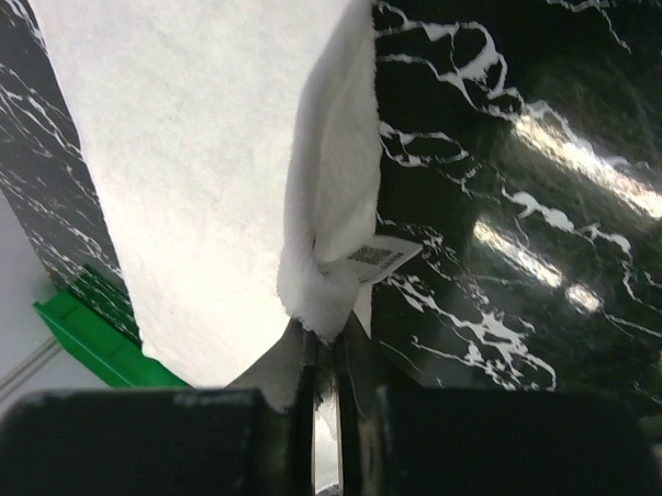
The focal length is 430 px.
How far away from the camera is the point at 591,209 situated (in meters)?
0.180

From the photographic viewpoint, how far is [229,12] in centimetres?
21.3

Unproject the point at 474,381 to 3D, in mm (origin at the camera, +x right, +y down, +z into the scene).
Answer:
(103, 96, 307)

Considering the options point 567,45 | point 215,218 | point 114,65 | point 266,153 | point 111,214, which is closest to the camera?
point 567,45

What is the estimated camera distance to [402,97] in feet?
0.636

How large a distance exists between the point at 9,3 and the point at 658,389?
0.489 m

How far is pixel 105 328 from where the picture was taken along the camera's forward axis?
840 mm

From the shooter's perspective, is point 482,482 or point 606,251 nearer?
point 482,482

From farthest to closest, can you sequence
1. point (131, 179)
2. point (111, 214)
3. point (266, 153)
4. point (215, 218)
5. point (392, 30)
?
point (111, 214) > point (131, 179) > point (215, 218) > point (266, 153) > point (392, 30)

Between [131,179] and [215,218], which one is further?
[131,179]

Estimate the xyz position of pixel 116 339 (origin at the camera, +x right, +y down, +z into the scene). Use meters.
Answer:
(-0.419, 0.179, 0.835)

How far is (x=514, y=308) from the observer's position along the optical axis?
9.46 inches

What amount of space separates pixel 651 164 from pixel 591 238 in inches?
1.63

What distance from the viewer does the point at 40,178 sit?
1.713 feet

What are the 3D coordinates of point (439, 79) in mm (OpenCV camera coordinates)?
(45, -70, 179)

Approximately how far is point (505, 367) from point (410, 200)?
0.134 meters

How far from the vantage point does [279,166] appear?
266 mm

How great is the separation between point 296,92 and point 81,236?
1.586ft

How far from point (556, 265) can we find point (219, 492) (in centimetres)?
20.7

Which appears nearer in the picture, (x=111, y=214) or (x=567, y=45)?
(x=567, y=45)

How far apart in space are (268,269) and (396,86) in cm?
20.3

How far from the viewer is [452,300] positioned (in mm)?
263

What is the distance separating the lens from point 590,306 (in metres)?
0.212
